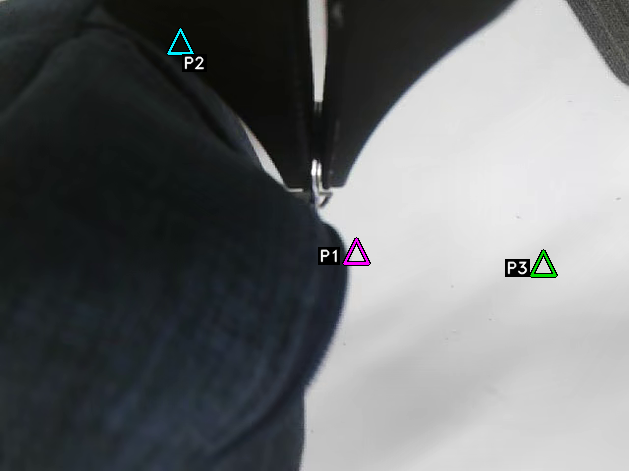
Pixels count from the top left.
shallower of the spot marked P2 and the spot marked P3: The spot marked P2
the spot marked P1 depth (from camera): 0.26 meters
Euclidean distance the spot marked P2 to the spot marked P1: 0.20 meters
